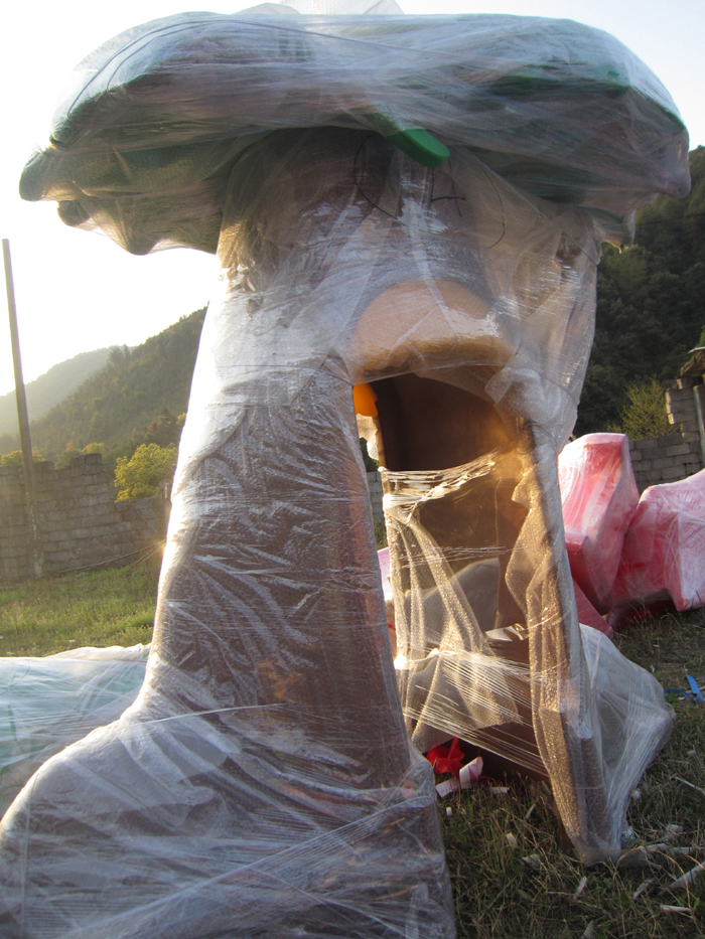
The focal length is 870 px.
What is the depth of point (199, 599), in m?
2.36
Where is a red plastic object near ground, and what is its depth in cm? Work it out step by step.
Location: (596, 510)
Opposite edges: (596, 609), (598, 434)
Apparent size = sqrt((598 - 596)**2 + (609 - 434)**2) = 175 px
True size ~ 95.0 cm
Depth = focal length * true size / apparent size = 870 * 95.0 / 175 = 472.3 cm
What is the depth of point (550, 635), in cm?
269.4
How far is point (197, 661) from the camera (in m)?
2.33
